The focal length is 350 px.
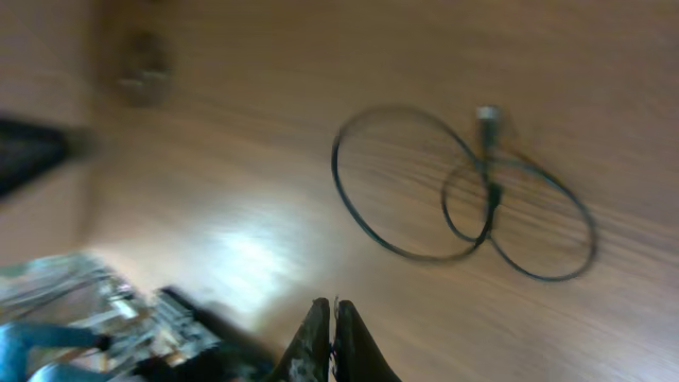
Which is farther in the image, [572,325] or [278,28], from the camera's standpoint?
[278,28]

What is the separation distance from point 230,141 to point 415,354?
38.6cm

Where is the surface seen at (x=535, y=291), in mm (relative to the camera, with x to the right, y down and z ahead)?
(189, 96, 325)

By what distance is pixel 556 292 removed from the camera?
315 mm

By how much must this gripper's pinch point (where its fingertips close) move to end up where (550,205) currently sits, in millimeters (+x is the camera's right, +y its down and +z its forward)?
(196, -21, 218)

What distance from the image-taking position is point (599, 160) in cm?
29.1

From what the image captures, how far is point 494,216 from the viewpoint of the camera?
1.108 ft

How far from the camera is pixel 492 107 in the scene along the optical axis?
0.331 meters

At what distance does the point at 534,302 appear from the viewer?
0.326 metres

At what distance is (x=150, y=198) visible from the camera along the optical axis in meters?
0.651

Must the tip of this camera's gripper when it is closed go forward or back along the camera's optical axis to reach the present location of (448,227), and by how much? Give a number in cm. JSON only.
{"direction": "forward", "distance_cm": 26.8}

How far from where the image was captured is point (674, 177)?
10.54 inches

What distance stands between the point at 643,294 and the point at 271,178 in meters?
0.415

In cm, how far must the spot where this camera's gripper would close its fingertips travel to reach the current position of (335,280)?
35.8

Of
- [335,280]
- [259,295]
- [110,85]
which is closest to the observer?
[335,280]

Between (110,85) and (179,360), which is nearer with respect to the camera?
(179,360)

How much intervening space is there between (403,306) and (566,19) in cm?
32.3

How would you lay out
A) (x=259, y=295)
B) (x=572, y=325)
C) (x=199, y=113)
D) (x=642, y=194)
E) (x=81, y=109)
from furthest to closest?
(x=81, y=109)
(x=199, y=113)
(x=259, y=295)
(x=572, y=325)
(x=642, y=194)

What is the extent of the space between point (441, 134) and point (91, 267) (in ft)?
8.960

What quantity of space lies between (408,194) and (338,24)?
0.219m

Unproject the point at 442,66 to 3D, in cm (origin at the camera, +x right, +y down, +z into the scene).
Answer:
(11.0, -12.8, 35.3)

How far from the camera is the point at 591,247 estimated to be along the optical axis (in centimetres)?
29.9

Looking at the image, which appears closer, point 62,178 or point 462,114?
point 462,114

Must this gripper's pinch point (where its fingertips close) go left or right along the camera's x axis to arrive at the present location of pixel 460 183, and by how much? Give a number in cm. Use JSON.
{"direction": "right", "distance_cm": 12.8}

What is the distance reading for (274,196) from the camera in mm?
487

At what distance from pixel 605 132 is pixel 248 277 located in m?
0.471

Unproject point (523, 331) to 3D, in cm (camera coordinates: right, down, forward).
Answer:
(18.2, 13.7, 33.3)
